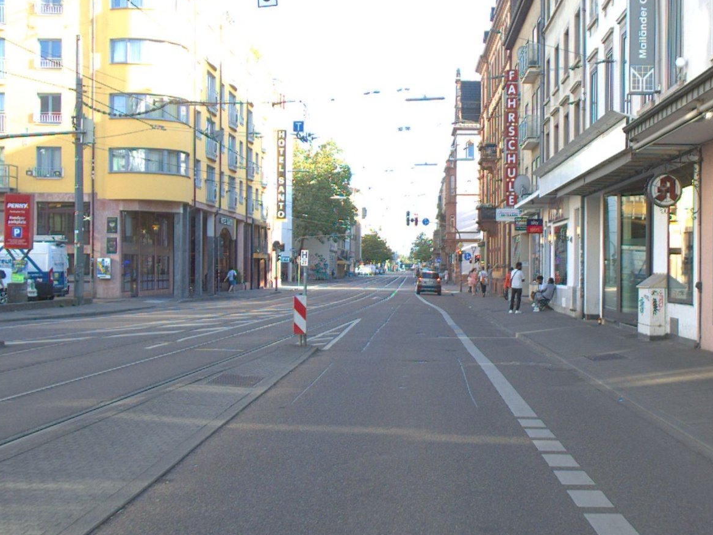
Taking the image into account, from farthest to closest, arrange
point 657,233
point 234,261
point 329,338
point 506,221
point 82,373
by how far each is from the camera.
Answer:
point 234,261 → point 506,221 → point 329,338 → point 657,233 → point 82,373

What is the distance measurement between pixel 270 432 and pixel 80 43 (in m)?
38.2

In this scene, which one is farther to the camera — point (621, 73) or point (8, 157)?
point (8, 157)

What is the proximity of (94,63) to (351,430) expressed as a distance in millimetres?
47245

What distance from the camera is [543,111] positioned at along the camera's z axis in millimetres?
40074

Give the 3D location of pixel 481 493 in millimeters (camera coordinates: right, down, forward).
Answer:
(862, 1491, 6755)

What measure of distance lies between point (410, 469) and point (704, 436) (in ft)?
10.6

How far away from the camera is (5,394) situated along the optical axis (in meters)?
13.0

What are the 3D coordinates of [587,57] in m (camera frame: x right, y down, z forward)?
(7.08, -6.16, 29.85)

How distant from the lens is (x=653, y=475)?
7463mm

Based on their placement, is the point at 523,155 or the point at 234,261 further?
the point at 234,261

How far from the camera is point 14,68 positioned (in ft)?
175

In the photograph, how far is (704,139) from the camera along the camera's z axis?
17.1 m

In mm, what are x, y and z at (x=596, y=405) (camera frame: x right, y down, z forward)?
(2800, 1539, 11345)

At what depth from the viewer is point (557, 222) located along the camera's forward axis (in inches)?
1420

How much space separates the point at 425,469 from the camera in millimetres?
7582

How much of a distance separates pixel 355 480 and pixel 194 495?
1.19 meters

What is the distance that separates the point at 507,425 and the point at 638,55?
42.5ft

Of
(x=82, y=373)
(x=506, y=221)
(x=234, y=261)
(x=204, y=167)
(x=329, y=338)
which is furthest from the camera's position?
(x=234, y=261)

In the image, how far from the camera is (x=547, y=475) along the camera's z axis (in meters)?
7.46

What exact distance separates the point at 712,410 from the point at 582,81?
841 inches

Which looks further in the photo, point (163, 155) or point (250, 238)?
point (250, 238)

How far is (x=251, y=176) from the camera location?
75.2 m
